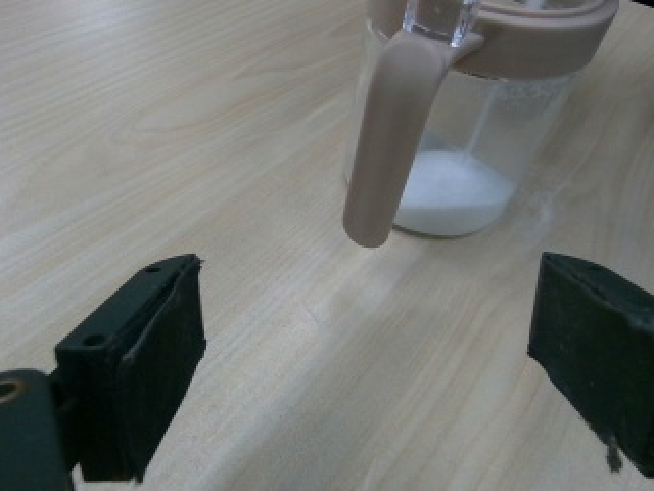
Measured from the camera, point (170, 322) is 8.0 cm away.
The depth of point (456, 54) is 11.8 cm.
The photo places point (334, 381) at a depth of 14.7 cm.
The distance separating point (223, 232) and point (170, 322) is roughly 10.6 cm.
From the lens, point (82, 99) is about 23.4 cm away.
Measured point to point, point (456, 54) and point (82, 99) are 20.2 cm apart.
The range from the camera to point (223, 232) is 18.4 cm.
